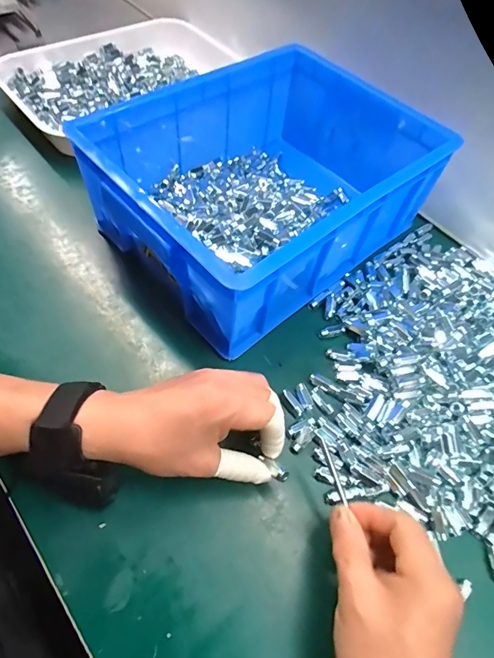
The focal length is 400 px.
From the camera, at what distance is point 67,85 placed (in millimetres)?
608

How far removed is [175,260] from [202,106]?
22.8 cm

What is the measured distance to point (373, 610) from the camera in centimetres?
24.3

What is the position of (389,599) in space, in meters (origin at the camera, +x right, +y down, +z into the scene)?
(0.087, 0.165, 0.244)

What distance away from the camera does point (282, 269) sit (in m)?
0.33

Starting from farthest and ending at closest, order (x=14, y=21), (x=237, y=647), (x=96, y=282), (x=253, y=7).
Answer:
(x=253, y=7) > (x=14, y=21) > (x=96, y=282) > (x=237, y=647)

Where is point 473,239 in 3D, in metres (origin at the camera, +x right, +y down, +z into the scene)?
(0.292, -0.115, 0.517)

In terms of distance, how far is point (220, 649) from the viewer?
288 millimetres

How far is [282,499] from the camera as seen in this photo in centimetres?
34.4

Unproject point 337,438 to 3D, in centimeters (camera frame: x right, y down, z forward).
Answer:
(8.3, 10.0, 36.7)

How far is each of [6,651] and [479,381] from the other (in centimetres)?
50.7

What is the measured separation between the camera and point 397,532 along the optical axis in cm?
27.0

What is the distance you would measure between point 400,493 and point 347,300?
20.4 centimetres

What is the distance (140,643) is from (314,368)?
267 mm

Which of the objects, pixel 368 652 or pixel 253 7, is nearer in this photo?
pixel 368 652

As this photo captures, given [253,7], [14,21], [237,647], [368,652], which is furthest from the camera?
[253,7]

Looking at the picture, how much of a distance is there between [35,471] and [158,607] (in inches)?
5.46

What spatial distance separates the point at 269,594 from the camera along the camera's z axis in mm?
305

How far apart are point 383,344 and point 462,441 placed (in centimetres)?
11.3

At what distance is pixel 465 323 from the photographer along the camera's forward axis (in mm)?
410

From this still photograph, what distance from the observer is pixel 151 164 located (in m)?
0.50

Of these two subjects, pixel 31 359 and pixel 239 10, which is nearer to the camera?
pixel 31 359

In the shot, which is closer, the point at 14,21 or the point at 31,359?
the point at 31,359
